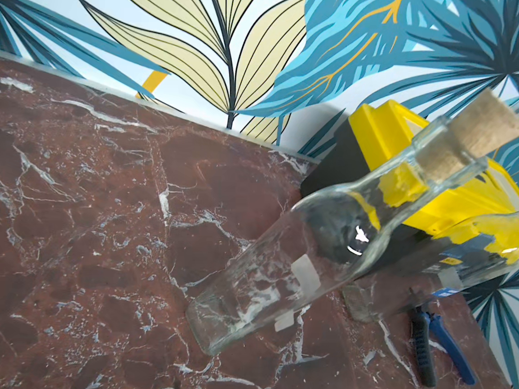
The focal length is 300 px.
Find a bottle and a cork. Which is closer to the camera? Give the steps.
Bottle: pixel (321, 246), depth ≈ 17.9 cm
Cork: pixel (486, 124), depth ≈ 12.4 cm
Compare the depths: 12.4 < 17.9
Closer to the camera: cork
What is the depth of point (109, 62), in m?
0.425
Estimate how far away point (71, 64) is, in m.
0.417
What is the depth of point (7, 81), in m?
0.351
